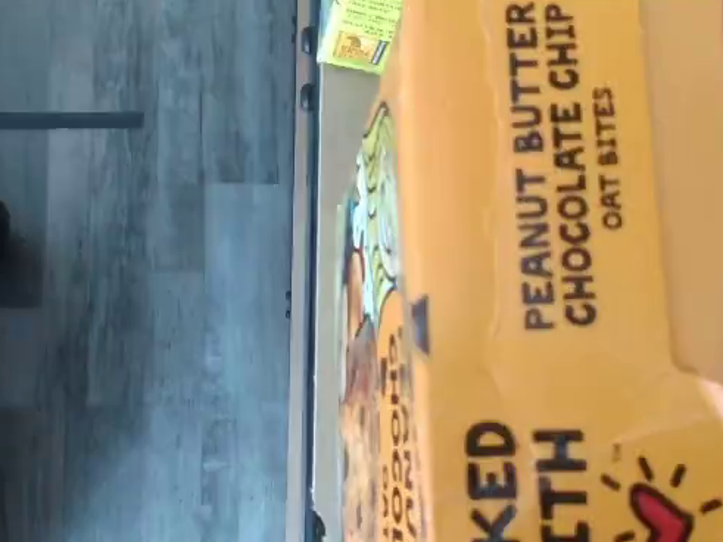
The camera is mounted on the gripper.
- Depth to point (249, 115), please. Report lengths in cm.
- Maybe 102.2 cm.
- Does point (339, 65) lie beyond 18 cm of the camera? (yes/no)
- Yes.
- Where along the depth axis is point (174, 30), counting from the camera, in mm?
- Somewhere near 1030 mm.
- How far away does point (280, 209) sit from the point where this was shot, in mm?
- Roughly 1008 mm.
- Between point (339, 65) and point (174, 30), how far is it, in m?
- Estimated: 0.810 m.
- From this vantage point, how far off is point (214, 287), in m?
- 0.988 m or so.
